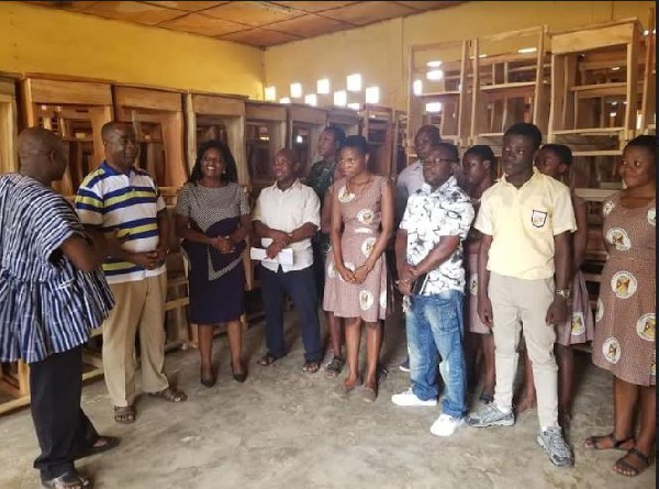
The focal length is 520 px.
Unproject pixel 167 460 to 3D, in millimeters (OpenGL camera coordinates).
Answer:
(-789, -1054, -2527)

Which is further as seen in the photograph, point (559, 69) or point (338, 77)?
point (338, 77)

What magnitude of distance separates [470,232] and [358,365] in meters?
1.21

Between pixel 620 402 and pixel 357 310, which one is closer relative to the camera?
pixel 620 402

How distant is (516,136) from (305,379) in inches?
79.6

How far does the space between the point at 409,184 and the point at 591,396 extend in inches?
67.6

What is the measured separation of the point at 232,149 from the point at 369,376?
2.00 m

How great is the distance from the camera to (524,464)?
2.44 meters

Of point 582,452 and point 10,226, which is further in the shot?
point 582,452

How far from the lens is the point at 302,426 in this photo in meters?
2.83

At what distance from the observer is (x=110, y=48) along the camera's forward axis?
7918 mm

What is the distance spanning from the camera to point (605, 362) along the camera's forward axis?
2.38 meters

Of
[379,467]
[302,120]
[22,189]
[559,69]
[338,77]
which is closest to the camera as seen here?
[22,189]

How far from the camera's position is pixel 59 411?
2.23 metres

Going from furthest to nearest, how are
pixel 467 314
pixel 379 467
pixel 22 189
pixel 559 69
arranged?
pixel 559 69 → pixel 467 314 → pixel 379 467 → pixel 22 189

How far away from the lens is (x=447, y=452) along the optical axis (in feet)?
8.38

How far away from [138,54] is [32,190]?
709cm

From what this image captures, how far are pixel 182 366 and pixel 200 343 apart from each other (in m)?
0.43

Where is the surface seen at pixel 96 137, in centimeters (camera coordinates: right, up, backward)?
(-147, 67, -327)

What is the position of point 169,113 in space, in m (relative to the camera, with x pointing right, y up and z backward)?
(-1.12, 0.92, -3.64)

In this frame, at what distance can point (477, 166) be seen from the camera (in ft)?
9.77

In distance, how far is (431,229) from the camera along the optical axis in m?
2.65

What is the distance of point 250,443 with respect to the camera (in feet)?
8.78
